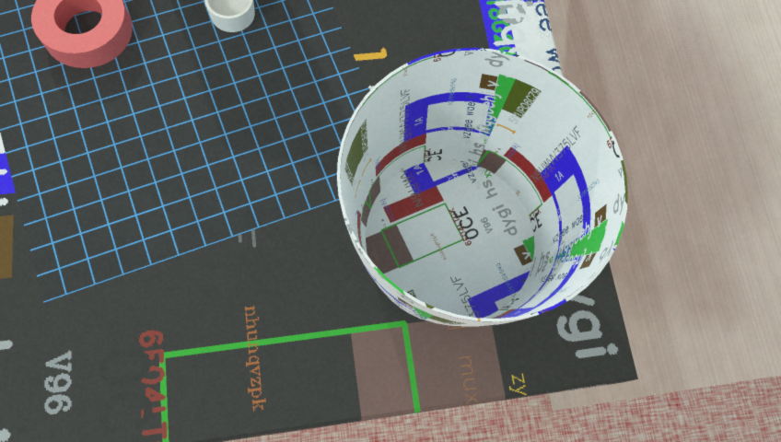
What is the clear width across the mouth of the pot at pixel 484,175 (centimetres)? 15
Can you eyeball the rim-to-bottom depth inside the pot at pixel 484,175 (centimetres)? 11
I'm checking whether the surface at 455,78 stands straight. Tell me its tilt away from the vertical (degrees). 7
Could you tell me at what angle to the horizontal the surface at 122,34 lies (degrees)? 90
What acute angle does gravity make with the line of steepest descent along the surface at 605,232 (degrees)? 6
